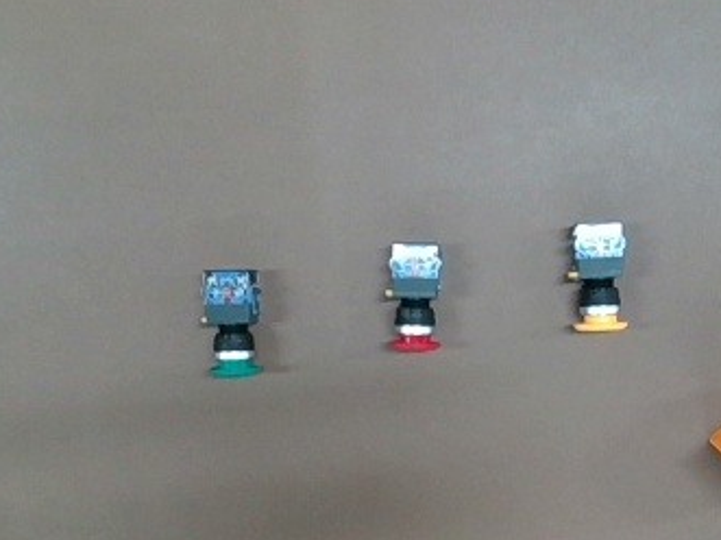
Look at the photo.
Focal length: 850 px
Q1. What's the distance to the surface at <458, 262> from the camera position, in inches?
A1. Its depth is about 24.8 inches.

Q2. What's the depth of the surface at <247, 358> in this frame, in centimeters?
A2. Its depth is about 62.8 centimeters.

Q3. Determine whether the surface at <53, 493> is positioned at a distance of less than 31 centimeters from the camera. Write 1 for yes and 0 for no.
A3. 0

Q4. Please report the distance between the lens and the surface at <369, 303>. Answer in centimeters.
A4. 64.0 centimeters or so.

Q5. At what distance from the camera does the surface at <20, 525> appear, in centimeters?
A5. Around 68.5 centimeters.

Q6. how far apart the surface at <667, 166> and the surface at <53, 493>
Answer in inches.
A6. approx 21.1 inches

